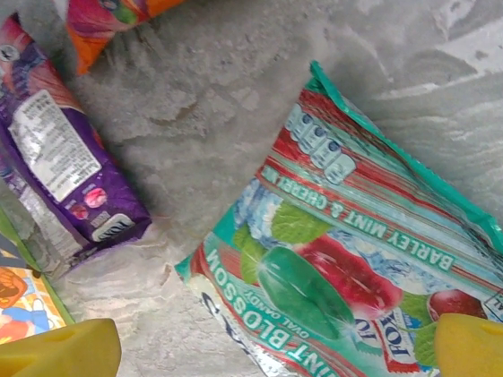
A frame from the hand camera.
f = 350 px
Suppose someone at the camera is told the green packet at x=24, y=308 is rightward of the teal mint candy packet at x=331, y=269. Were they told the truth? No
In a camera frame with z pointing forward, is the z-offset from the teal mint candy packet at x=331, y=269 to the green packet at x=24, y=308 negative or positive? Positive
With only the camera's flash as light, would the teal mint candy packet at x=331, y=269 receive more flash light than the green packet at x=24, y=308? Yes
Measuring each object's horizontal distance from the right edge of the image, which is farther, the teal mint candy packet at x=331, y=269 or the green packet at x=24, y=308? The green packet
